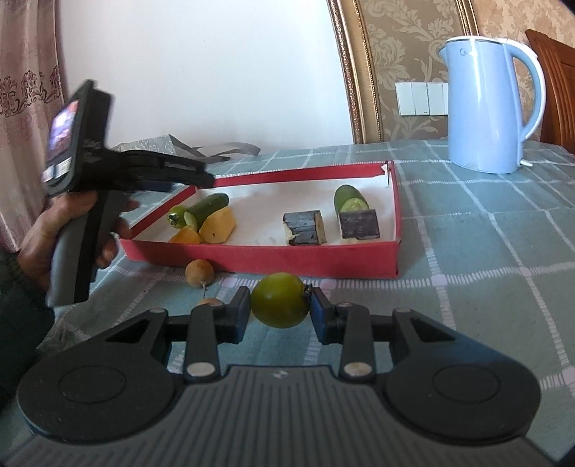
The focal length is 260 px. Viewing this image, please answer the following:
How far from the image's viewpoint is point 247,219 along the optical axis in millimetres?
338

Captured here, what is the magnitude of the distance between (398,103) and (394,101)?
1.1cm

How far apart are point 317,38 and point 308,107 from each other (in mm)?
220

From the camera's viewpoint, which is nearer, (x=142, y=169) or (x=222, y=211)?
(x=142, y=169)

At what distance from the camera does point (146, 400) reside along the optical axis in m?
0.04

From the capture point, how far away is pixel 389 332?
84mm

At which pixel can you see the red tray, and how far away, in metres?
(273,257), 0.215 metres

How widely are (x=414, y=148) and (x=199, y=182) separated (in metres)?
0.45

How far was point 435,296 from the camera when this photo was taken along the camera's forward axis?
16.7 cm

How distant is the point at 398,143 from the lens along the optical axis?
547 millimetres

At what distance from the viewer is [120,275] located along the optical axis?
0.917 feet

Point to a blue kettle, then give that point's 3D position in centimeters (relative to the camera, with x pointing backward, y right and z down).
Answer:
(491, 104), at (-29.2, 33.8, -19.5)

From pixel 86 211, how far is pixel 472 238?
34.1 cm

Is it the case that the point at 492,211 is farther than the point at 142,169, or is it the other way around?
the point at 492,211

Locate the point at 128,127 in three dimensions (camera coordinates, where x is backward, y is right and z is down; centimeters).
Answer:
(-92.6, -62.0, -41.2)

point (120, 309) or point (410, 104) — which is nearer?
point (120, 309)

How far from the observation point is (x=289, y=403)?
0.05m

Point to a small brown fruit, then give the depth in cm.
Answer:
(199, 272), 23.0 cm

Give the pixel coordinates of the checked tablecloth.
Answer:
[485,259]

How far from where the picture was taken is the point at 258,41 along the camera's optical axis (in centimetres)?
67.4

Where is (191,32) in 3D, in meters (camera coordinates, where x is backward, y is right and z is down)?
(-0.692, -0.294, -0.658)
